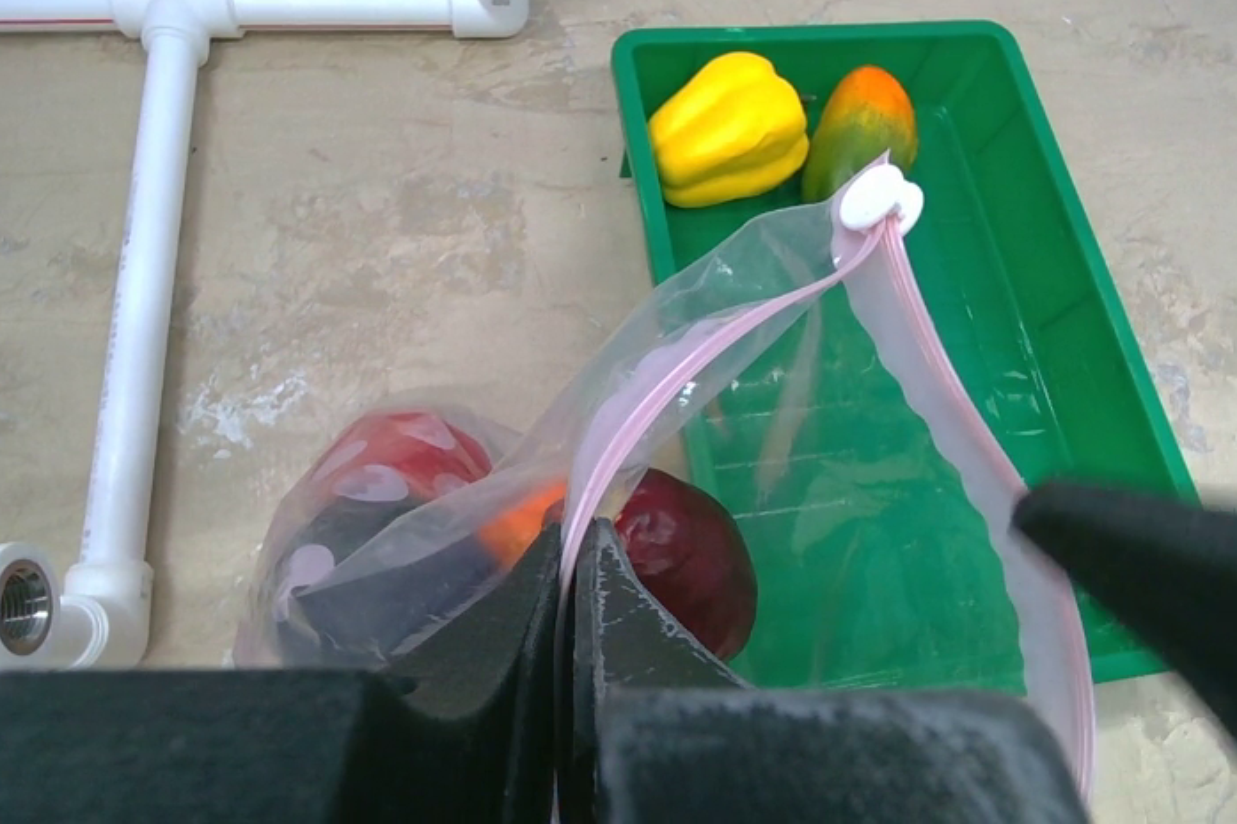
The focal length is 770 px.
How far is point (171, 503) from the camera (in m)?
0.37
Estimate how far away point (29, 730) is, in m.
0.03
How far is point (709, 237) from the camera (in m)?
0.45
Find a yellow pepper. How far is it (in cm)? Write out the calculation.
Location: (732, 123)
Endpoints: (651, 148), (801, 108)
Apparent size = √((801 − 651)² + (148 − 108)²) = 155 px
Real size ≈ 8.2 cm
Distance = focal length × real size ÷ apparent size = 770 × 8.2 ÷ 155 = 40.7 cm
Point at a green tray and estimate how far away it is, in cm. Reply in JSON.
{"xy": [888, 611], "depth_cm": 38.5}
